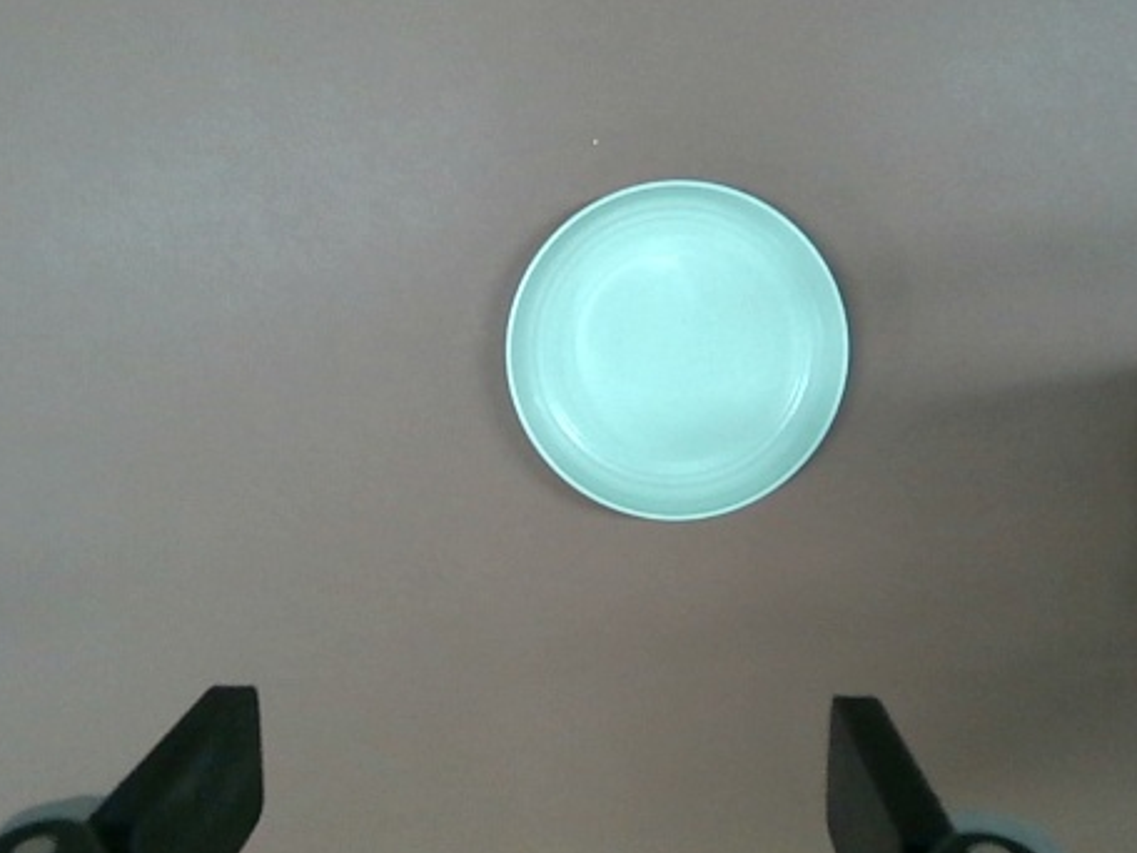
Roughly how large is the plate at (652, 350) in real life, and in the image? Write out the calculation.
Real span ≈ 18.7 cm
Edge pixels: (507, 350), (849, 350)
Apparent span = 849 - 507 = 342 px
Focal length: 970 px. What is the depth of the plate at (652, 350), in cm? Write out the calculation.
Depth = focal length * real span / apparent span = 970 * 18.7 / 342 = 53.0 cm
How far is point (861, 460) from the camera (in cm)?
55.3
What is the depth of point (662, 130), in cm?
52.7
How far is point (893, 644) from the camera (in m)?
0.57
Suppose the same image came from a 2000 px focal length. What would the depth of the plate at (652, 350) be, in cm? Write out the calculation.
Depth = focal length * real span / apparent span = 2000 * 18.7 / 342 = 109.4 cm
